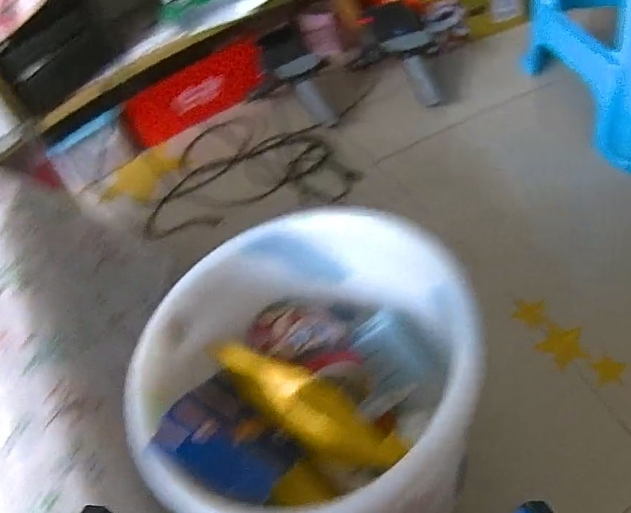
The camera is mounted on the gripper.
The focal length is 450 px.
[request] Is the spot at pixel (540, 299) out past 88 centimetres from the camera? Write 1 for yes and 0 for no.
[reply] 0
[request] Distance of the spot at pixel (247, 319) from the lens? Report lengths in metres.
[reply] 0.327 metres
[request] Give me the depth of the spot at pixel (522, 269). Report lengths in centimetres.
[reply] 57.0 centimetres
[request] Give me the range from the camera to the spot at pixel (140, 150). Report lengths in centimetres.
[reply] 89.1 centimetres
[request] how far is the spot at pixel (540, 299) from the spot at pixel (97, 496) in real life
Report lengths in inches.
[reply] 19.6 inches
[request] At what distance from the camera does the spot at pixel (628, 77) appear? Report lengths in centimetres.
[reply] 54.9 centimetres
